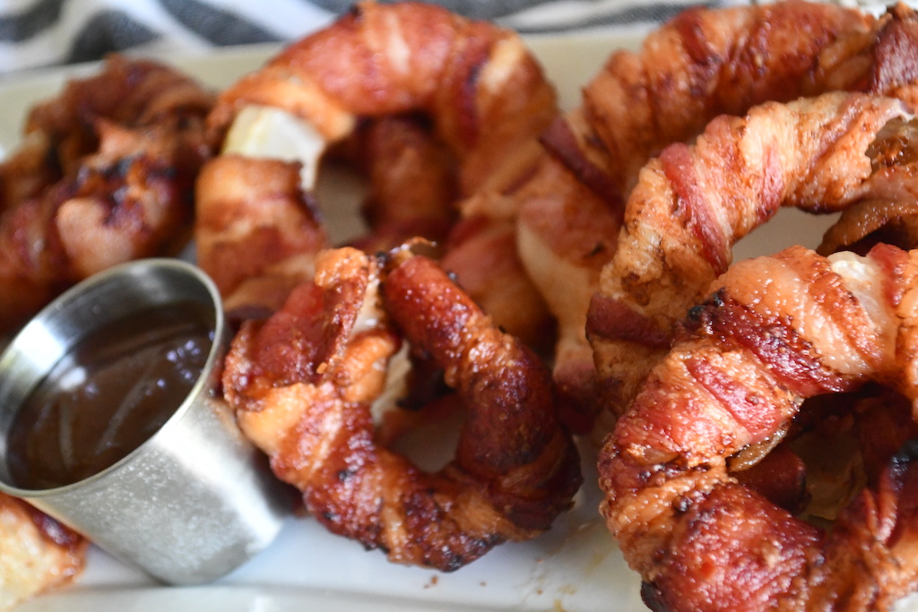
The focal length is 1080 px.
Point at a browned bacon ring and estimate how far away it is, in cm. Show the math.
Position in the image: (348, 375)
Opposite edges: (246, 323), (551, 519)
Apparent size = √((551 − 246)² + (519 − 323)²) = 363 px
Real size ≈ 7.4 cm
Depth = focal length × real size ÷ apparent size = 1080 × 7.4 ÷ 363 = 22.0 cm
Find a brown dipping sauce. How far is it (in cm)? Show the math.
Position in the image: (109, 394)
Opposite edges: (12, 477), (208, 312)
Apparent size = √((208 − 12)² + (477 − 312)²) = 256 px
Real size ≈ 5.5 cm
Depth = focal length × real size ÷ apparent size = 1080 × 5.5 ÷ 256 = 23.2 cm
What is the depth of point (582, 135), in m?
0.241
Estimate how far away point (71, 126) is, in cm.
30.8
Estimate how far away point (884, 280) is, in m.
0.180
